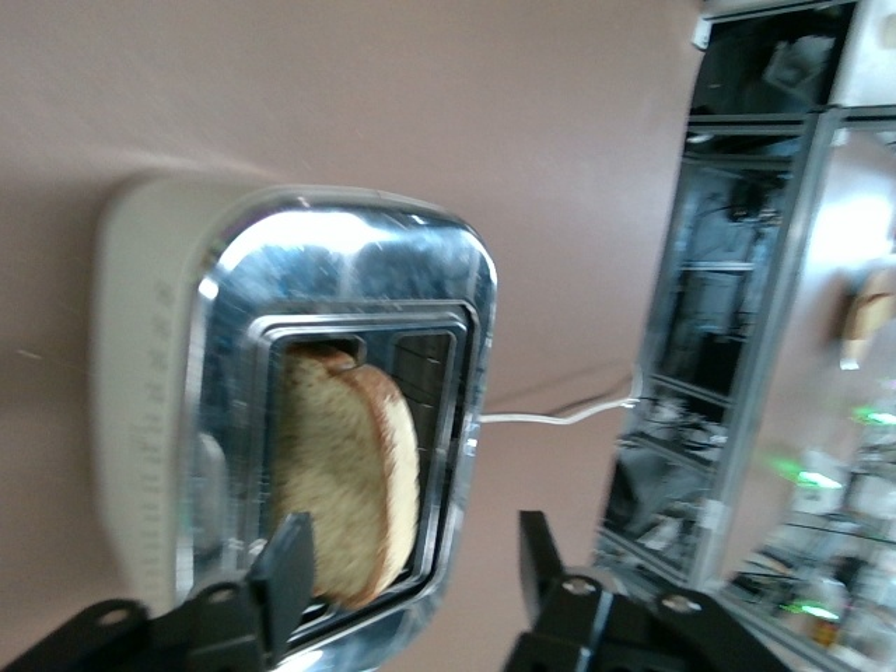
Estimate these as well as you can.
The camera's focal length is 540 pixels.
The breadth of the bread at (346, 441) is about 5.8 centimeters.
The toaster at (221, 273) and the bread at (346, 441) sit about 7.8 centimeters from each other.
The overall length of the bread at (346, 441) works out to 10.8 centimeters.
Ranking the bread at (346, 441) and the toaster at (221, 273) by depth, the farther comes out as the bread.
